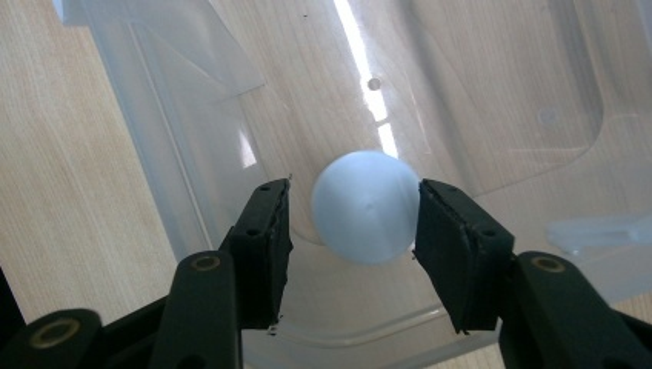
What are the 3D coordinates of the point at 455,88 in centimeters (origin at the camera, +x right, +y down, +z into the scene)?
(6.8, -5.0, 17.2)

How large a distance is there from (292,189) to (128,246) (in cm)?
9.3

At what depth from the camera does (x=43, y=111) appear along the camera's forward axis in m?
0.17

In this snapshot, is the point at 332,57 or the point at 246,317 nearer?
the point at 246,317

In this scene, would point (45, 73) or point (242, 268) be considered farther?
point (45, 73)

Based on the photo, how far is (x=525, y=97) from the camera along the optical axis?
17.3cm

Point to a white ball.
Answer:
(368, 208)

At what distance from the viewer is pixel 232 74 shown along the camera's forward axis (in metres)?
0.17

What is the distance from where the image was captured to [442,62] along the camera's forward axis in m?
0.17

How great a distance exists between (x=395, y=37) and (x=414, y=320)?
15.0cm

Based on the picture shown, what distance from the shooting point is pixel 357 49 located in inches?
6.72

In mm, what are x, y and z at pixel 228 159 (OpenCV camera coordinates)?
(-50, -13, 174)

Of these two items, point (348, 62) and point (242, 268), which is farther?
point (348, 62)

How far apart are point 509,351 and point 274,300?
0.167 feet

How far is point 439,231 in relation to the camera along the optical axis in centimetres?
8.8

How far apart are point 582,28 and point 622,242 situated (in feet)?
0.38

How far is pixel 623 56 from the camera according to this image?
172 millimetres

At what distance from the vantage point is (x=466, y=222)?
0.251ft
